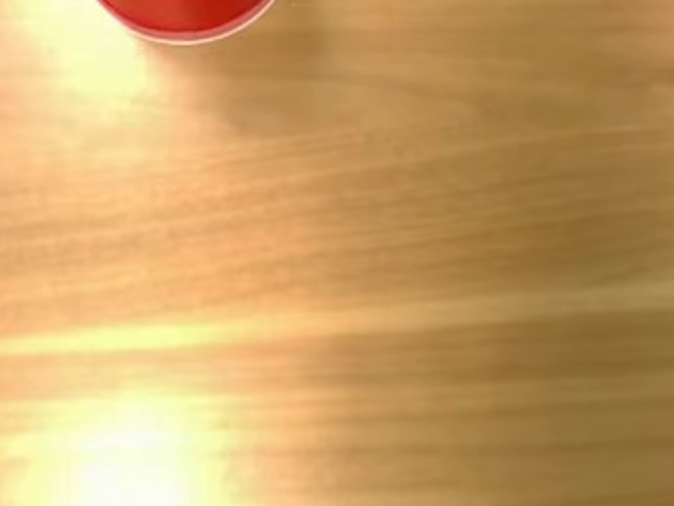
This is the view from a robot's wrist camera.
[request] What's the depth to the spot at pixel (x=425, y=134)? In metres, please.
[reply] That's 0.347 metres.
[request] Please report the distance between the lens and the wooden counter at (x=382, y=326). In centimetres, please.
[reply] It's roughly 33.4 centimetres from the lens.
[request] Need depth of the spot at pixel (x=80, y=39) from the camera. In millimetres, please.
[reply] 349 millimetres, roughly.
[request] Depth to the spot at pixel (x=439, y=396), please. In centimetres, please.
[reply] I'd estimate 33.0 centimetres.
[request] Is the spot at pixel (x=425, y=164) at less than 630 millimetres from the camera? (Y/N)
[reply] Y
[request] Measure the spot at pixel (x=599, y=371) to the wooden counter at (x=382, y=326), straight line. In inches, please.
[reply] approx 3.7 inches
